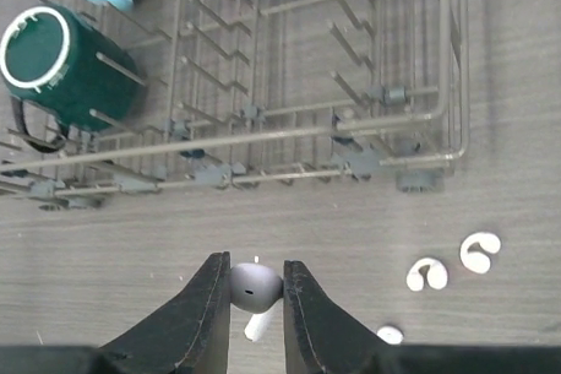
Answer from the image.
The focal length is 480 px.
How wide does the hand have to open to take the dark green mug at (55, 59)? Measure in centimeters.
8.0 cm
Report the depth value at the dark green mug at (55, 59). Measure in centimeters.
37.6 cm
